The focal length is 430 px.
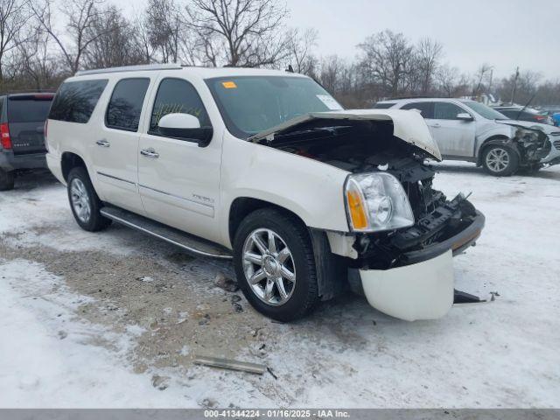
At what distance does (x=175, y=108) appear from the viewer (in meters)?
4.04

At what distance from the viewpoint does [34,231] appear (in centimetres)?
580

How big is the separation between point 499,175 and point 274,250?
8.22m

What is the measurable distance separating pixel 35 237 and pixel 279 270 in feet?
12.8

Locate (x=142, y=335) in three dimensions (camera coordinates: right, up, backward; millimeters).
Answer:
(-1020, -929, -3201)

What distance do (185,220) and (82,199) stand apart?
2397mm

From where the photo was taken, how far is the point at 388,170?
3.22 metres

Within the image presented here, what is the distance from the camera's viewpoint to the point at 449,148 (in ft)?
34.0

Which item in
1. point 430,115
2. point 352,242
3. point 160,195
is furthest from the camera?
point 430,115

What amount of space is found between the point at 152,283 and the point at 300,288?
1736mm

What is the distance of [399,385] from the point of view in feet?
8.68

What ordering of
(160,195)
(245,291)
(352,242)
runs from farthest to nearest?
(160,195)
(245,291)
(352,242)

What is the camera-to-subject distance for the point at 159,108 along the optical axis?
13.8 ft

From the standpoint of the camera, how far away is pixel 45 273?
14.3 feet

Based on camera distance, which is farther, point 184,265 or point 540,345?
point 184,265

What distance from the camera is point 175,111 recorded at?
402cm

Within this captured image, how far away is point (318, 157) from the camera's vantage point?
3.18 metres

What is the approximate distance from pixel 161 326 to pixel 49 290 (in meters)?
1.36

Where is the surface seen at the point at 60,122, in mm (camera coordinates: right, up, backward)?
(-2924, 1173, -5770)

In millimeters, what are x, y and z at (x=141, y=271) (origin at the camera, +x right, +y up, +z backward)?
(-1412, -628, -4402)

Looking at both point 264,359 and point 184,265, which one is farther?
point 184,265

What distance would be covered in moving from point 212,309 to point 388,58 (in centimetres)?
5938
